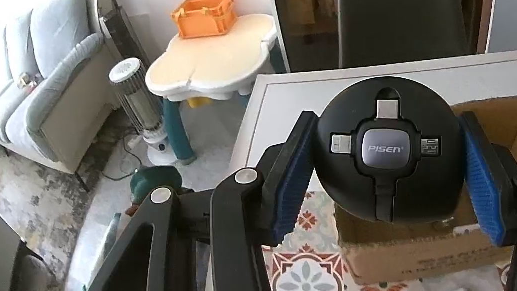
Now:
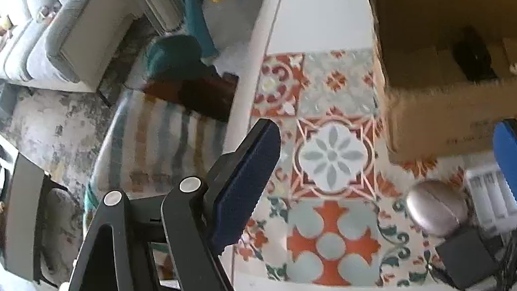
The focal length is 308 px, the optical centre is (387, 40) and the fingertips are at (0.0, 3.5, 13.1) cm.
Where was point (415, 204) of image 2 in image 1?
out of view
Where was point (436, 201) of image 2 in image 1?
out of view
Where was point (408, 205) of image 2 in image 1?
out of view
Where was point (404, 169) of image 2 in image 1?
out of view
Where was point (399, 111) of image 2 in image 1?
[352, 257]
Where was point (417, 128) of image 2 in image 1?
[373, 266]
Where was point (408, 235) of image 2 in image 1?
out of view
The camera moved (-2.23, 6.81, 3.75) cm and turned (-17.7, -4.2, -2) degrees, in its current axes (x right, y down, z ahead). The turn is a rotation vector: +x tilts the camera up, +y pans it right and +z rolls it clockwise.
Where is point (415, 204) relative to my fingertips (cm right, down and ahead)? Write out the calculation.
In image 1: out of view, so can't triangulate
Depth ≈ 24.8 cm
Right of the camera ≈ 2.6 cm
Down from the camera ≈ 14.8 cm
Offset = (right, down, depth) − fingertips = (2.6, 14.8, 24.8) − (0.0, 3.5, 13.1) = (2.6, 11.3, 11.7) cm
Between the fingers? no
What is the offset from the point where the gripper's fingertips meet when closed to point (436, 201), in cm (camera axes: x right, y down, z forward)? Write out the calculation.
In image 1: out of view, so can't triangulate
Depth ≈ 24.7 cm
Right of the camera ≈ 4.4 cm
Down from the camera ≈ 14.4 cm
Offset = (right, down, depth) − fingertips = (4.4, 14.4, 24.7) − (0.0, 3.5, 13.1) = (4.4, 10.9, 11.6) cm
Between the fingers? no
